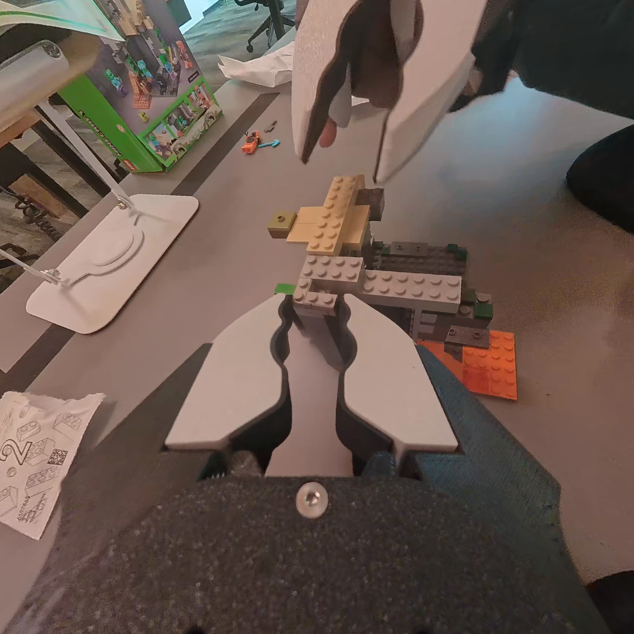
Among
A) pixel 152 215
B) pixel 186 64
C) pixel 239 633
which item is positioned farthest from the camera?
pixel 186 64

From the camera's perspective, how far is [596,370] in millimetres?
170

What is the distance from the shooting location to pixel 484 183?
0.271 meters

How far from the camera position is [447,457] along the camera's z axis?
6.0cm

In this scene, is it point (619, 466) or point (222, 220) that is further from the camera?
point (222, 220)

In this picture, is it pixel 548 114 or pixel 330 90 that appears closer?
pixel 330 90

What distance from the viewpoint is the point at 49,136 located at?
135.3 cm

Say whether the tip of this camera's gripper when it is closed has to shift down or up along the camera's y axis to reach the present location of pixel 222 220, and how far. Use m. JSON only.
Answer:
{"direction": "up", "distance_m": 0.116}

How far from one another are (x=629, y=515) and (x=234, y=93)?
78.0 cm

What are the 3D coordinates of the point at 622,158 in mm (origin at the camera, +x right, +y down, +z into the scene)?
(255, -132, 222)

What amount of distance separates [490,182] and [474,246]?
89mm

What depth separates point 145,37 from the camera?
385 millimetres

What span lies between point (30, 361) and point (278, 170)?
37.5 centimetres

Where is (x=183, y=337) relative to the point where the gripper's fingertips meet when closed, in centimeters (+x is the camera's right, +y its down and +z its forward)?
(-13.1, 3.0, 12.1)

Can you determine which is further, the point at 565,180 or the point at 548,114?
the point at 548,114

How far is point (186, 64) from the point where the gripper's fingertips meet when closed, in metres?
0.552

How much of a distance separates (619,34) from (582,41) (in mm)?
17

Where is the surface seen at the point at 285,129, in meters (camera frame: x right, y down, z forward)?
(-0.051, -0.300, 0.426)

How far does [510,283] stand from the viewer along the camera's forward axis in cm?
21.3

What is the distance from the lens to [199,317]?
27.2 centimetres

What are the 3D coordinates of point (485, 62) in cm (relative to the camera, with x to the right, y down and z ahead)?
(7.9, -11.9, 12.4)

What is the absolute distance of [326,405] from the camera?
0.199 metres

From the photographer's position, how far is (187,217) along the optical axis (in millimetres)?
360

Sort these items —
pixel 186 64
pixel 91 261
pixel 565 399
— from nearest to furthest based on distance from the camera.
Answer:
pixel 565 399
pixel 91 261
pixel 186 64

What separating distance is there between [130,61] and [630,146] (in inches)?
23.18

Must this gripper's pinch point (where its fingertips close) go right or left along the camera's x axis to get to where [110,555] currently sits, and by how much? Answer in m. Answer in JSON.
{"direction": "left", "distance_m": 0.031}
